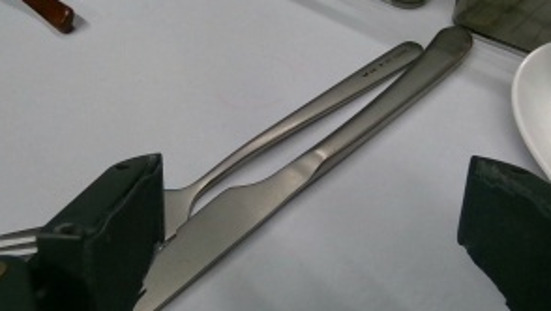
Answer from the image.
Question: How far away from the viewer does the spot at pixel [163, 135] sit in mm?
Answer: About 182 millimetres.

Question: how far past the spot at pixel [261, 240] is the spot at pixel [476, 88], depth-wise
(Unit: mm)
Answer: 33 millimetres more distance.

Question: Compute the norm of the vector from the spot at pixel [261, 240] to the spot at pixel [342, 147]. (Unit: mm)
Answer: Close to 49 millimetres.

